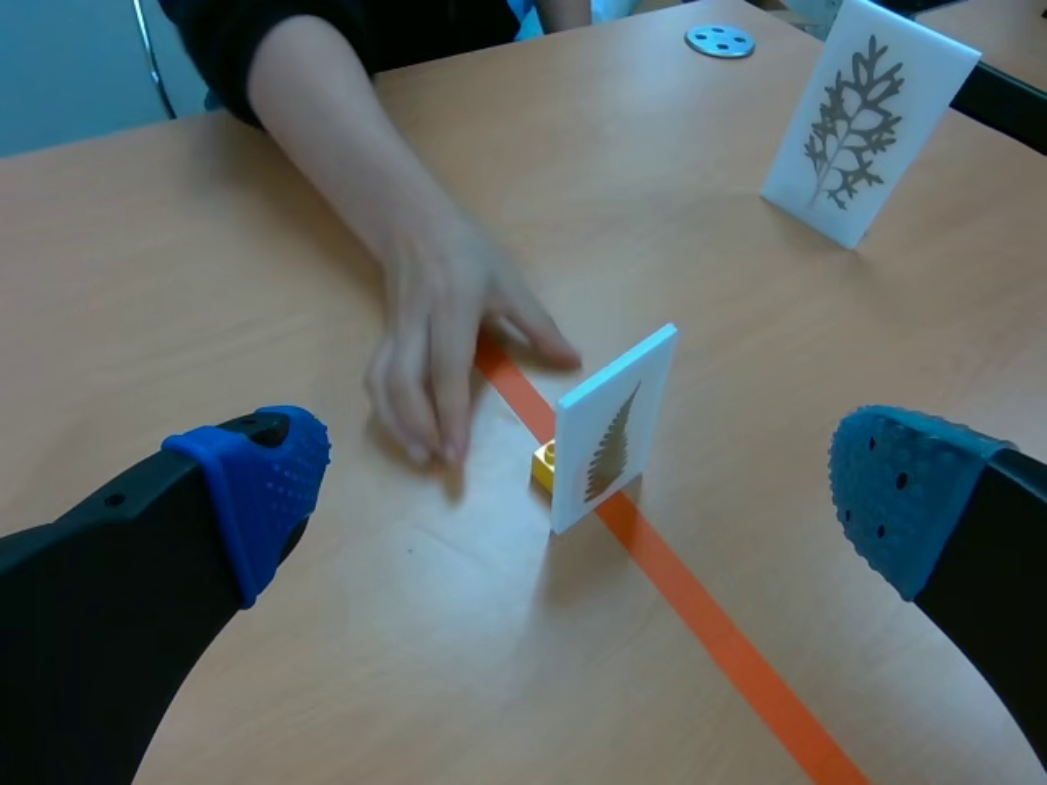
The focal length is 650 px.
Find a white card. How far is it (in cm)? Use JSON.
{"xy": [885, 82], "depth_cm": 42.0}
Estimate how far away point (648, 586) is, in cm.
31.5
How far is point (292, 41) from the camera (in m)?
0.415
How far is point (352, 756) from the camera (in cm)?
26.2
